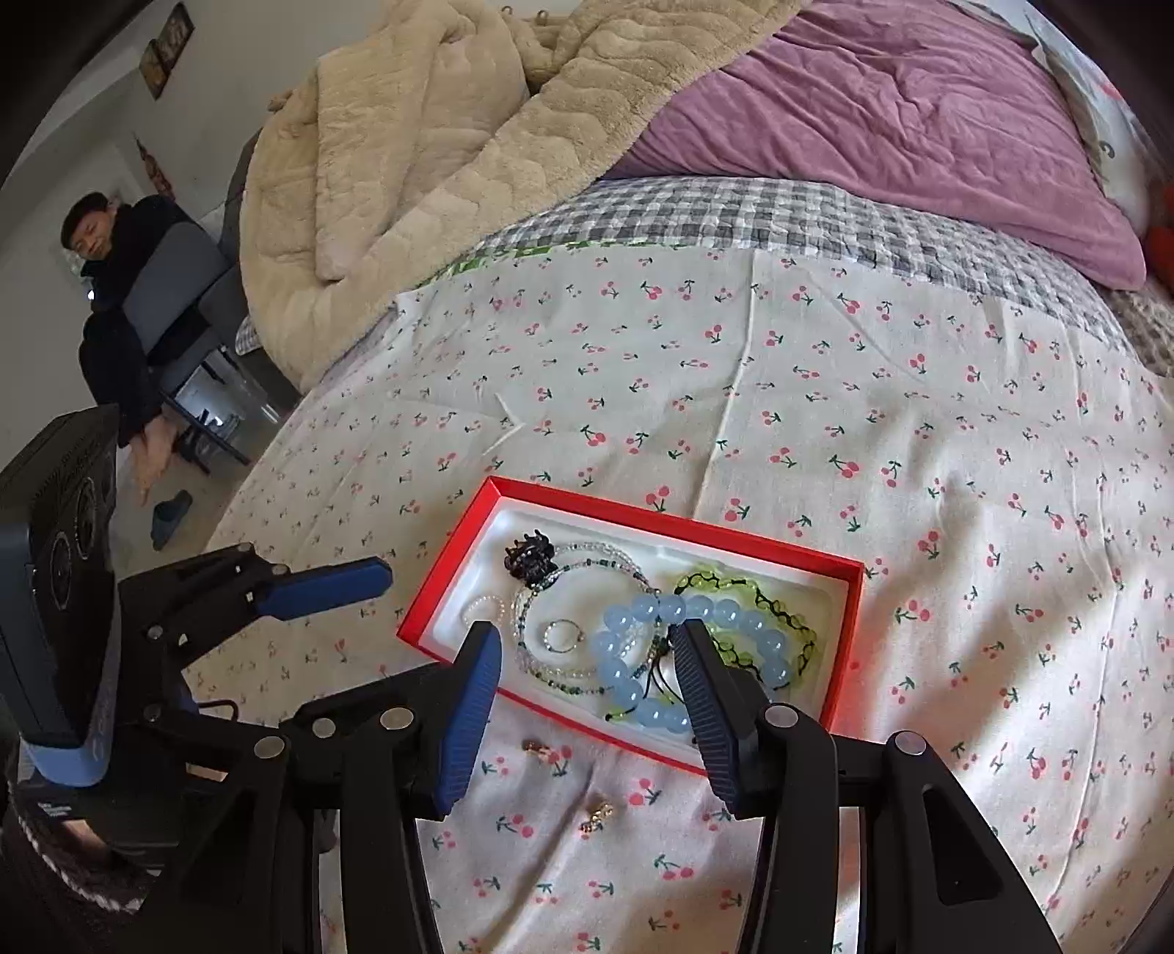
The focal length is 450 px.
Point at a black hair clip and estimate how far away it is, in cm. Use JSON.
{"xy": [532, 555], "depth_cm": 19.9}
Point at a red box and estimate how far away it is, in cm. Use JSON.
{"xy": [507, 508], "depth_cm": 22.3}
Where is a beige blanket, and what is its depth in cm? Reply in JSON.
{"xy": [405, 157], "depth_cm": 48.9}
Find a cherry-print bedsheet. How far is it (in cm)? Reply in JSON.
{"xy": [955, 442], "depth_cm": 19.7}
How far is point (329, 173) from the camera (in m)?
0.46
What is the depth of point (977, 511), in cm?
18.0
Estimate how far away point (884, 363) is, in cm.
25.5
